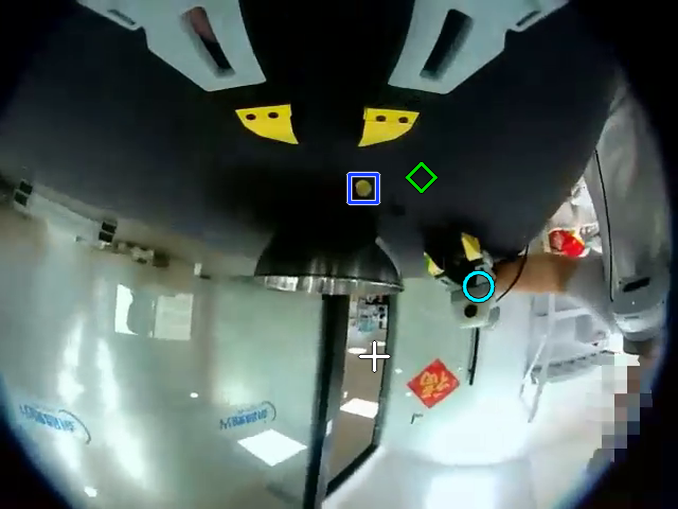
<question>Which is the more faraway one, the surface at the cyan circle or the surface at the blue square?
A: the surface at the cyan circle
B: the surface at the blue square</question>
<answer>A</answer>
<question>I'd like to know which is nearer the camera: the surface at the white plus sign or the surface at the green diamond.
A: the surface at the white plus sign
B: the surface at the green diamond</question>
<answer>B</answer>
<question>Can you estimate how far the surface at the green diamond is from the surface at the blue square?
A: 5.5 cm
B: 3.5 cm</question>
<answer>A</answer>
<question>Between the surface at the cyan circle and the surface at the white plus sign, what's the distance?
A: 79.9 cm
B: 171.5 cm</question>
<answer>B</answer>
